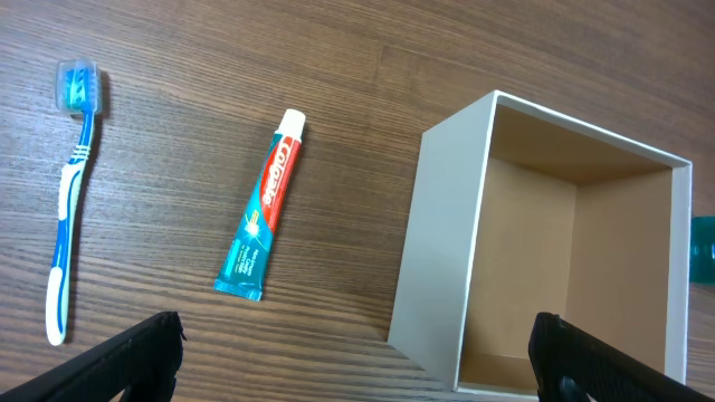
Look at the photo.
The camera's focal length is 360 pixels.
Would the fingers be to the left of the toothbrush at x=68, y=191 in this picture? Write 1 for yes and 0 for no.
0
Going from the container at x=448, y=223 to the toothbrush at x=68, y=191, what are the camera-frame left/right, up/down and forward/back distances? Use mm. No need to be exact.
left: 250 mm, up: 22 mm, back: 9 mm
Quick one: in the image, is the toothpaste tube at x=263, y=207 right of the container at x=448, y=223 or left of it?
left
